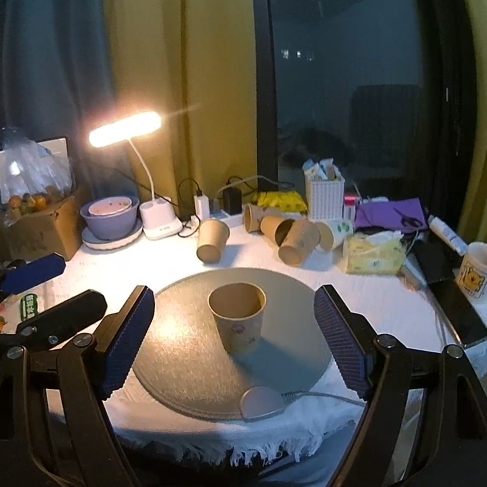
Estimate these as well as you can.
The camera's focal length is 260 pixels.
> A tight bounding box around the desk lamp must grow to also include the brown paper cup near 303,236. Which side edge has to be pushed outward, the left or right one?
right
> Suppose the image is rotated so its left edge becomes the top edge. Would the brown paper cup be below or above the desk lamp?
below
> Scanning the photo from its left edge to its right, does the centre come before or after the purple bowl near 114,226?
after
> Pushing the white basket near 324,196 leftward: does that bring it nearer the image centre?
yes
